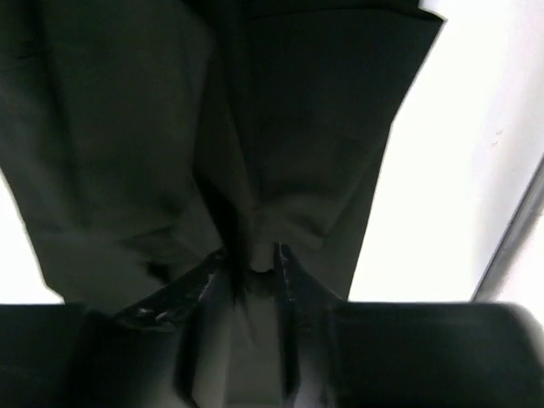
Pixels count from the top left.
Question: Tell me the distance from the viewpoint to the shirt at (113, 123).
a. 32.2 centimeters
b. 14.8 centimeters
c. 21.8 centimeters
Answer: c. 21.8 centimeters

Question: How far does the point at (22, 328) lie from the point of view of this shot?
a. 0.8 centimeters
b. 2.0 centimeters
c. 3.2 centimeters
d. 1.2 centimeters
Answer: c. 3.2 centimeters

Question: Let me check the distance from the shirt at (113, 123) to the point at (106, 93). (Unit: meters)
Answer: 0.018 meters

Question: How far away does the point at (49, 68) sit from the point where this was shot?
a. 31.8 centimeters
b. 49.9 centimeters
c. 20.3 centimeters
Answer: c. 20.3 centimeters

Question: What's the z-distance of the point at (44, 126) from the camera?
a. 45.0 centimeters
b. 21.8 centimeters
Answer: b. 21.8 centimeters

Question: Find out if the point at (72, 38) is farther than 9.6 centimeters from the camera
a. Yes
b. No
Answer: a. Yes

